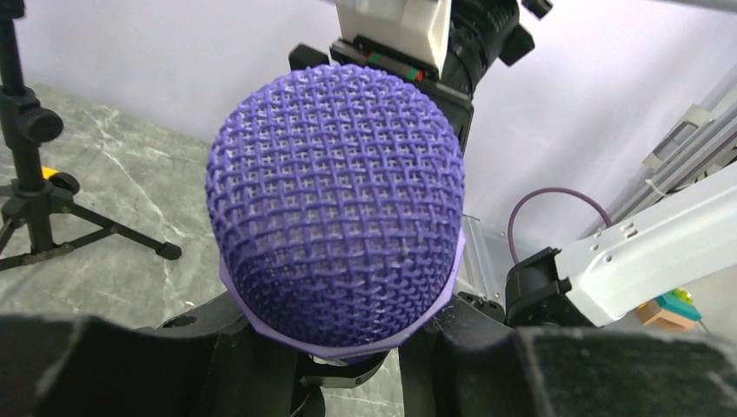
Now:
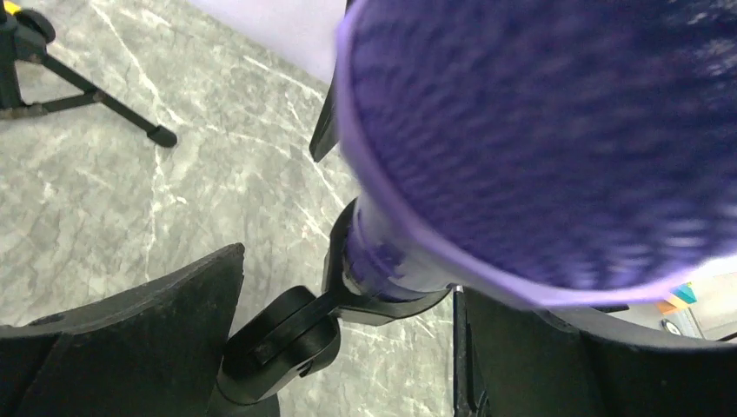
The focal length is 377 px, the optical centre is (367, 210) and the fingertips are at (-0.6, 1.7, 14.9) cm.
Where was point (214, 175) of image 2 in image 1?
[216, 277]
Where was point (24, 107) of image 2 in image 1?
[56, 248]
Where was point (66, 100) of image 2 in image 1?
[88, 236]
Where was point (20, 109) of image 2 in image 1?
[52, 250]
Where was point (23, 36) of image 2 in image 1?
[56, 195]
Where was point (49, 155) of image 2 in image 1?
[75, 284]
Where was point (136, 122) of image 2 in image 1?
[146, 243]
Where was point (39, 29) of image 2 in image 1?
[68, 186]
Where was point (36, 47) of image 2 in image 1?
[66, 201]
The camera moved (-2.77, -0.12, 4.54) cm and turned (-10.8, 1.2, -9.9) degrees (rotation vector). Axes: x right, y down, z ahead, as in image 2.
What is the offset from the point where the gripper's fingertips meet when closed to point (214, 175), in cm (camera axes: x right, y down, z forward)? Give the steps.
In image 1: (216, 277)
Lens distortion: small
With the camera's turn undone = (216, 277) rotated by (10.8, -1.2, 9.9) degrees = (205, 178)
Parallax in x = 205 − 214 = -9 px, too small to triangulate
Depth by eye ≈ 33.2 cm
Right of the camera = (x − centre x) × depth / focal length = (214 − 367) × 33.2 / 377 = -13.5 cm
Down from the camera = (y − centre y) × depth / focal length = (175 − 210) × 33.2 / 377 = -3.1 cm
From the fingertips = (right, down, depth) − fingertips = (-13.5, -3.1, 33.2) − (-0.6, 1.7, 14.9) = (-12.9, -4.8, 18.3) cm
If I closed now, would that point be between the fingertips? no
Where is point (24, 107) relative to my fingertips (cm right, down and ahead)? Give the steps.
In image 1: (56, 248)
Lens distortion: small, but the point shifts too little to triangulate reliably
Depth by eye ≈ 25.6 cm
Right of the camera ≈ -23.6 cm
Down from the camera ≈ -7.1 cm
From the fingertips = (right, down, depth) − fingertips = (-23.6, -7.1, 25.6) − (-0.6, 1.7, 14.9) = (-23.0, -8.8, 10.7) cm
If I closed now, would that point be between the fingertips? no
